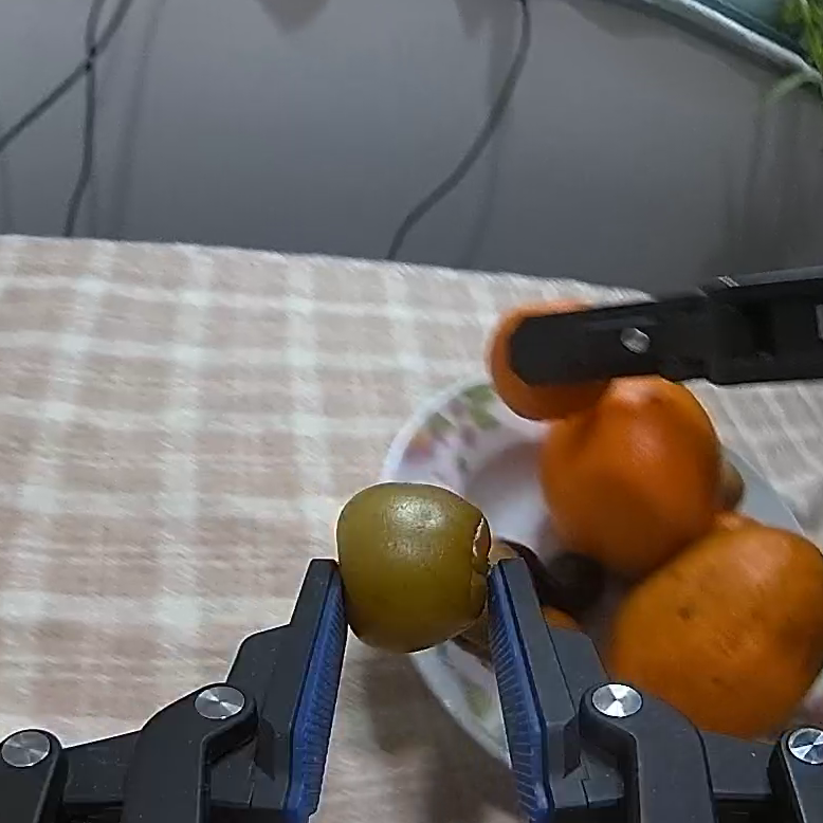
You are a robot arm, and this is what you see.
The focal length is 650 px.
Operator: Which side of the orange at pixel x=627, y=469 is the green fruit at pixel x=409, y=546 not on, right or left?
Robot: right
Operator: If this photo were mirrored by mistake, on which side of the green fruit at pixel x=409, y=546 would the orange at pixel x=627, y=469 appear, left or right?
Robot: left
